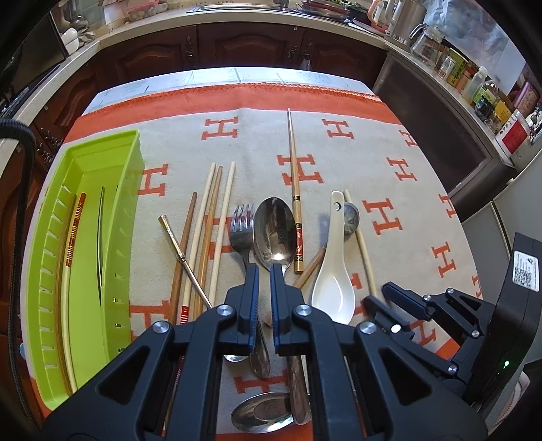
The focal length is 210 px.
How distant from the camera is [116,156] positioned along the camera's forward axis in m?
0.206

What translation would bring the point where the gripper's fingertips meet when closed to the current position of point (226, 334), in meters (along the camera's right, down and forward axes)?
(-0.015, 0.011, -0.061)

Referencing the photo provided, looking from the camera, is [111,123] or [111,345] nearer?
[111,345]

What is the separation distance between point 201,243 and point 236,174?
0.292ft

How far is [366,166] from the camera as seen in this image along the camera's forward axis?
266 mm

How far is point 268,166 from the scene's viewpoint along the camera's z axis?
0.792 feet

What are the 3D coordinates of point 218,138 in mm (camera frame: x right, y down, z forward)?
(-62, -99, 255)

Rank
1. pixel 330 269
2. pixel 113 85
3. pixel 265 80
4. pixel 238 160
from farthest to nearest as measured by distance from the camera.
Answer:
pixel 113 85
pixel 265 80
pixel 238 160
pixel 330 269

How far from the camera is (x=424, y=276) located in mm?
196

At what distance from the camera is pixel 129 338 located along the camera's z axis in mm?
132

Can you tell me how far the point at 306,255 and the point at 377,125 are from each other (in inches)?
11.91

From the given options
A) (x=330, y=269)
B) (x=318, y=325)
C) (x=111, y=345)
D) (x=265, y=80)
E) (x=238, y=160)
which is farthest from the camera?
(x=265, y=80)

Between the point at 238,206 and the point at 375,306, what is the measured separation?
6.63 inches

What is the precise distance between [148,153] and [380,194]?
0.310m

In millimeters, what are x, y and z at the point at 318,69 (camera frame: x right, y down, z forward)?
(216, -595, 686)

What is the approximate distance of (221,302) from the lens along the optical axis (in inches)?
6.50

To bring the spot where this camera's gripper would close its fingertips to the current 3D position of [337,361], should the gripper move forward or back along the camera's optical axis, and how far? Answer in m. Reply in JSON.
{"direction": "back", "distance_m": 0.080}

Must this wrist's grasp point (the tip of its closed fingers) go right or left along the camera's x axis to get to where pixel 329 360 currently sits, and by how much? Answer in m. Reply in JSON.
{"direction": "right", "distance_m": 0.020}

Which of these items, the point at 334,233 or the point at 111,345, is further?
the point at 334,233

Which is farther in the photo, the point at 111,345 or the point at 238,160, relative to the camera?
the point at 238,160

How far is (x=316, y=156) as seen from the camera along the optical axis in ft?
0.855

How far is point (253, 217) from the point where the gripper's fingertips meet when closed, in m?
0.067

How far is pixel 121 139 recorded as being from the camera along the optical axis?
0.623 feet

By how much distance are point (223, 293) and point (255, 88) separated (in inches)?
13.39

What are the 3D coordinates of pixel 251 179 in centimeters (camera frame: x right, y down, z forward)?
(-1.7, -3.9, 23.0)

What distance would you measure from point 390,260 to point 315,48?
0.799m

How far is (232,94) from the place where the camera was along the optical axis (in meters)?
0.313
